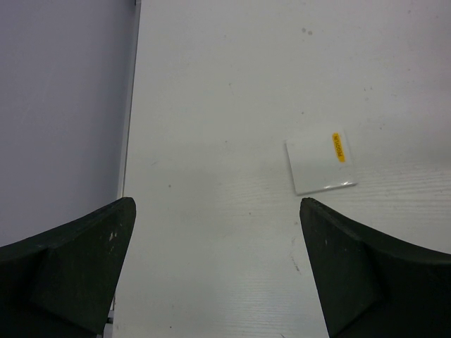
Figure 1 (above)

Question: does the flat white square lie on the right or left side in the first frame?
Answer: Right.

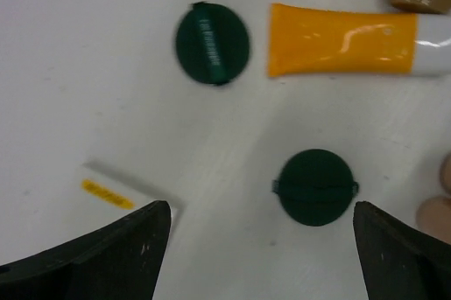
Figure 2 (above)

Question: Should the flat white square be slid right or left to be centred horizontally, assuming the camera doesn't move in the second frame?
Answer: Right.

